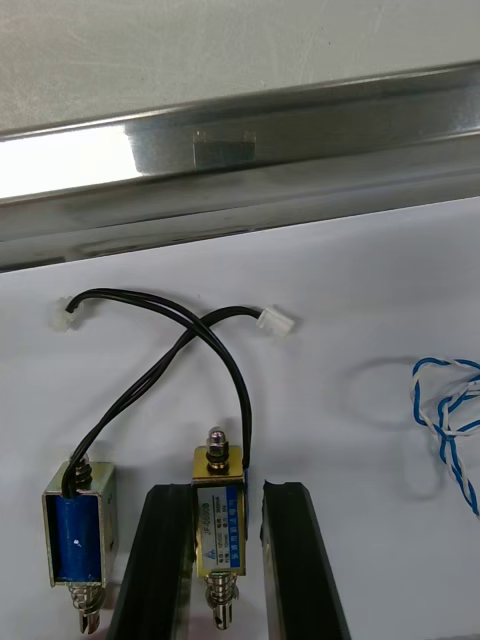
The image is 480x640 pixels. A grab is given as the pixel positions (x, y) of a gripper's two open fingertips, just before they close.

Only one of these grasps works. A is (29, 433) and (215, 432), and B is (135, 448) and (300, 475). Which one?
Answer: B

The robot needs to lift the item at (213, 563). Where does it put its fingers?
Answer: [[162, 529], [282, 518]]

